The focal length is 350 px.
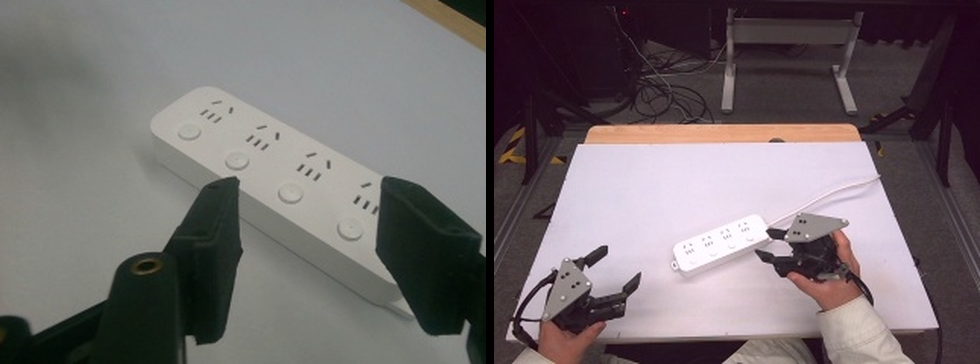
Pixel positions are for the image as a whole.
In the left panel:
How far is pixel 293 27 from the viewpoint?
402 millimetres

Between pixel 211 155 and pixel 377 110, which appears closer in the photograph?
pixel 211 155

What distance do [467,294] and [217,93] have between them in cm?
23.2

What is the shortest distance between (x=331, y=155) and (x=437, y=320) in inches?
6.66

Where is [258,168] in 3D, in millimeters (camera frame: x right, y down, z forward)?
(10, -9, 227)

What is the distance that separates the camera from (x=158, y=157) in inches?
10.27

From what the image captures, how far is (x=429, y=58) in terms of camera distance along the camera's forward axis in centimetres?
37.6

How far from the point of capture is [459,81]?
34.9 centimetres

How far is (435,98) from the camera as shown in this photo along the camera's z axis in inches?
13.02

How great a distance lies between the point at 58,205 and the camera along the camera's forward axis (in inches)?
9.57

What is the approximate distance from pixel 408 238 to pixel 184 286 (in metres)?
0.054

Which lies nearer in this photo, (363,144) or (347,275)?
(347,275)

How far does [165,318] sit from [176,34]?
0.376 meters

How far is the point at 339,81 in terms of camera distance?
0.340 metres

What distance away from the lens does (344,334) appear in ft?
0.633

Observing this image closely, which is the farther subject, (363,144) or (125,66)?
(125,66)

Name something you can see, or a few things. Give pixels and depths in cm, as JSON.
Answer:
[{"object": "round button", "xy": [290, 193], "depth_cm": 21.2}]

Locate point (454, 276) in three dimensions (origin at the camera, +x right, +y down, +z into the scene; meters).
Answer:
(0.045, 0.020, 0.071)
